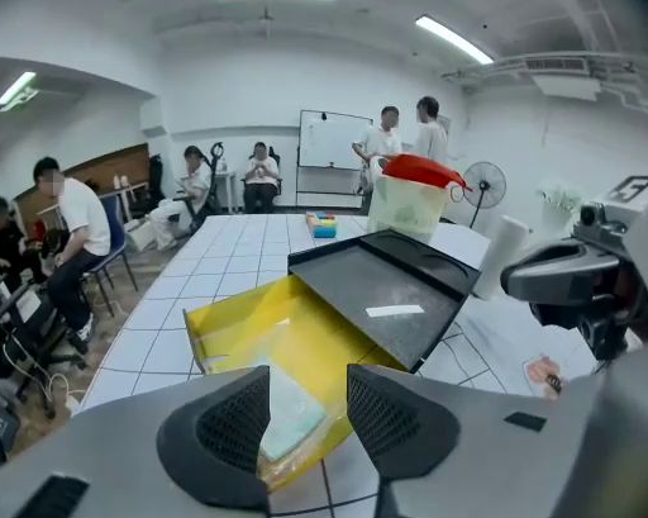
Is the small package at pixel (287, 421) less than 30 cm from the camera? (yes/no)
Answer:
yes
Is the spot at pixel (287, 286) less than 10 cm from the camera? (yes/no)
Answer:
no
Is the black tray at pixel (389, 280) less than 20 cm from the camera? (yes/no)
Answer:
no
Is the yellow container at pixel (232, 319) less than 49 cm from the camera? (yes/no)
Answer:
yes
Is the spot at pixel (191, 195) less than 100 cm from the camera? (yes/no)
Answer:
no
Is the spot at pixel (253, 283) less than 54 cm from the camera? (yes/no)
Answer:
yes
